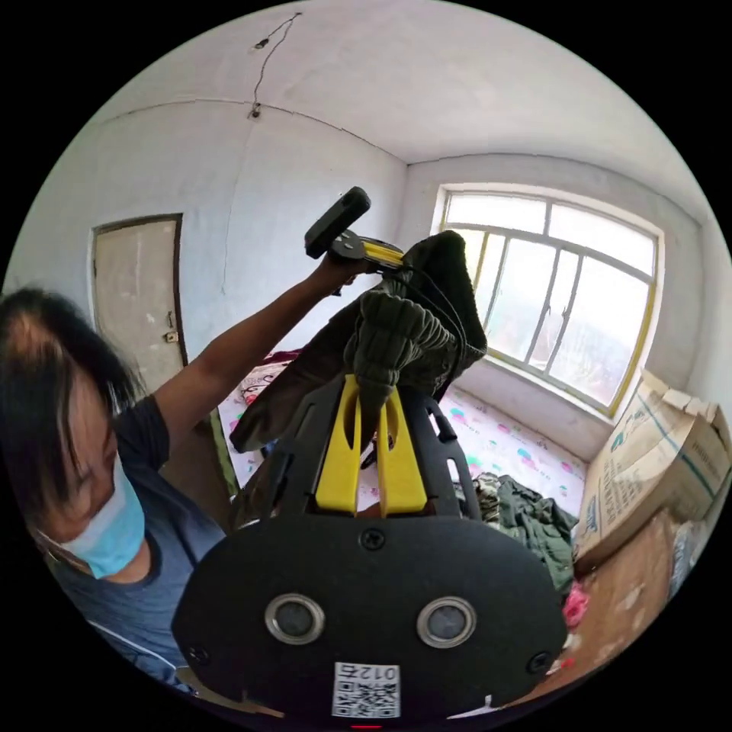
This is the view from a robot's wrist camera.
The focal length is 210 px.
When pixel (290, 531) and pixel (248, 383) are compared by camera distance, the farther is pixel (248, 383).
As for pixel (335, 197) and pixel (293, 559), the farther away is pixel (335, 197).
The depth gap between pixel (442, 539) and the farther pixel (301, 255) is 237 centimetres.
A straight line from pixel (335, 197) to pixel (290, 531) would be 325 centimetres long.
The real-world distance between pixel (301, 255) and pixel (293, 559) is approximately 294 centimetres.
